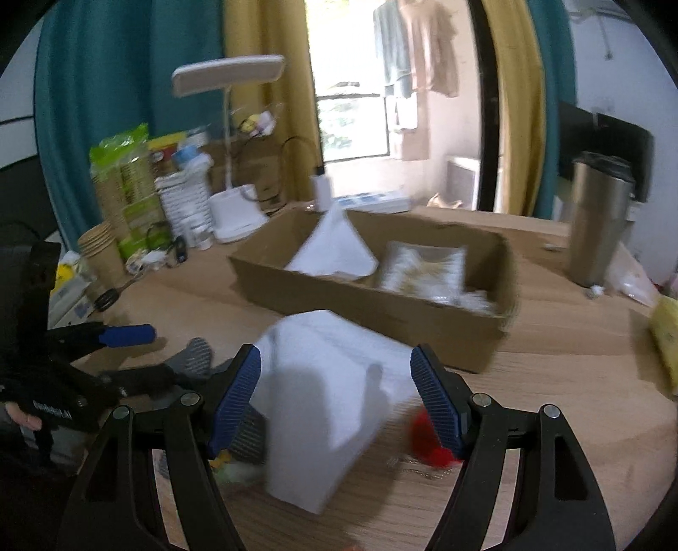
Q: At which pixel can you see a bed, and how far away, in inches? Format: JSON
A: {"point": null, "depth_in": null}
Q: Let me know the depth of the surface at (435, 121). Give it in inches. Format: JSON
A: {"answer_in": 79}
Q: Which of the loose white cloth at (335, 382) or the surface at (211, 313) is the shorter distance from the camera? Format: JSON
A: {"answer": "loose white cloth at (335, 382)"}
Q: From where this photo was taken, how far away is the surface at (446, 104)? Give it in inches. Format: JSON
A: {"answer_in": 74}
